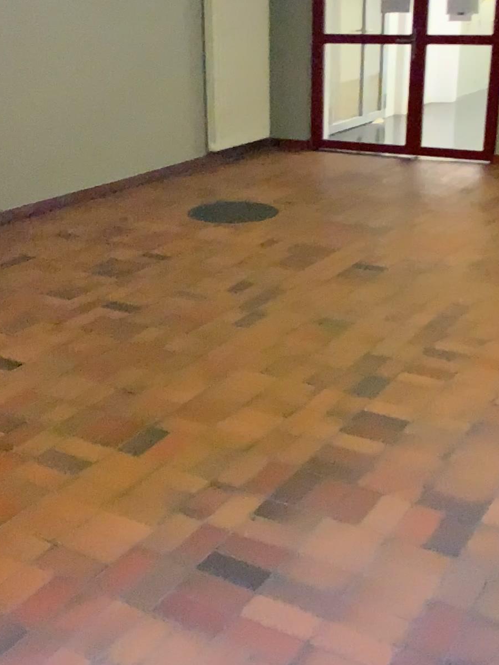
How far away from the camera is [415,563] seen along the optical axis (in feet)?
8.16

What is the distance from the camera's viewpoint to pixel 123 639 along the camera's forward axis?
2210 mm

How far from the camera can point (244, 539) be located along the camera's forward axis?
8.55ft

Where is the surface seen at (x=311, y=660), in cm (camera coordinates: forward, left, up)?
(214, -15, -78)

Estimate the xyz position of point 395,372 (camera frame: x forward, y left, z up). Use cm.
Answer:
(371, -61, -17)

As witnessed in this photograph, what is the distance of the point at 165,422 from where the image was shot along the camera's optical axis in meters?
3.30

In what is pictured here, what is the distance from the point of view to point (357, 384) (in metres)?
3.60

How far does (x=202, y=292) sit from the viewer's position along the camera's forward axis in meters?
4.66

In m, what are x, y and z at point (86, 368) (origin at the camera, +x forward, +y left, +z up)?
(3.77, 0.69, -0.15)

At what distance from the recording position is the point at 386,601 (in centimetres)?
234

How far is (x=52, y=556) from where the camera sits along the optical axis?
8.30 feet

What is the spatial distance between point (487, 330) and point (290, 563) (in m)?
2.01

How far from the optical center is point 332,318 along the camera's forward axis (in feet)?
14.1
